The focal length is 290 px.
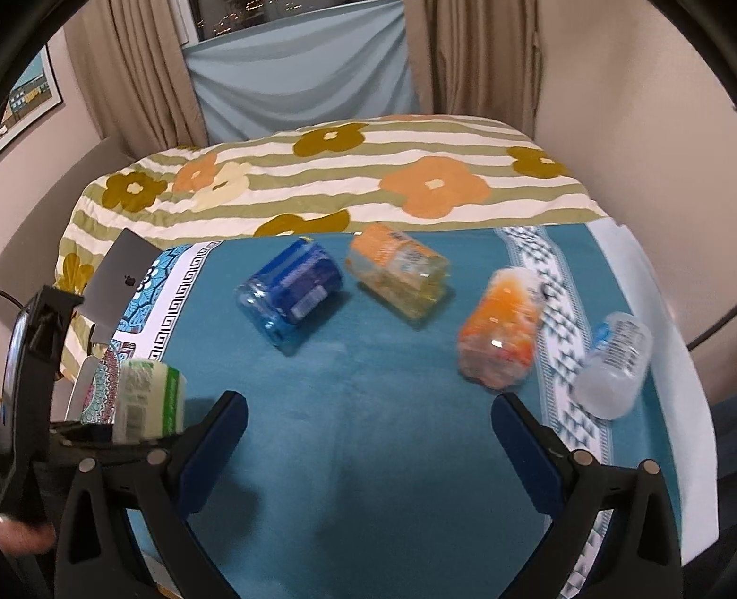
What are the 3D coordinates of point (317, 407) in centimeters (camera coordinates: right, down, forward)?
(-4.2, 8.8, 22.3)

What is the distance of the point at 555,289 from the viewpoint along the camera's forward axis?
26.1 centimetres

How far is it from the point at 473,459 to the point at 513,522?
2.50 inches

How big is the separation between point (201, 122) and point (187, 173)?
44.4 centimetres

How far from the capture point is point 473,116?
1046 mm

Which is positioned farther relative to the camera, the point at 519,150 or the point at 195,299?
the point at 519,150

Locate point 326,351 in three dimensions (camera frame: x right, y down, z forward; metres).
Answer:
(-0.037, 0.046, 0.253)

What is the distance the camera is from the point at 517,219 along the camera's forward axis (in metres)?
0.574

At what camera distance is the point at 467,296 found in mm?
269

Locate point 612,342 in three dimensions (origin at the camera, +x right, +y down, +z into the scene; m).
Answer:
(0.188, 0.030, 0.164)

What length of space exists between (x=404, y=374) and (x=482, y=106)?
135.6 centimetres

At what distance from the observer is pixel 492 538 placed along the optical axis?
141 millimetres

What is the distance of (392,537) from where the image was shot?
0.154m

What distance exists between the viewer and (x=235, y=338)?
0.900 feet

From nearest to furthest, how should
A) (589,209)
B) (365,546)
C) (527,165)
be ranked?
(365,546), (589,209), (527,165)

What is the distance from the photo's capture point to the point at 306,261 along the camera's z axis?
24.0 cm

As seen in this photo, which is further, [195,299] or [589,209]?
[589,209]

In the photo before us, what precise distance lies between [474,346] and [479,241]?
0.168 meters

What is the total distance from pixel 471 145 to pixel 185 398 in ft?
3.241

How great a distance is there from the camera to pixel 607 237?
0.281 meters

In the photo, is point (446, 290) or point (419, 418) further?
point (446, 290)

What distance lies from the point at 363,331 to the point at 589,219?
1.970 feet

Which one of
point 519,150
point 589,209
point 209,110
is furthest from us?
point 209,110
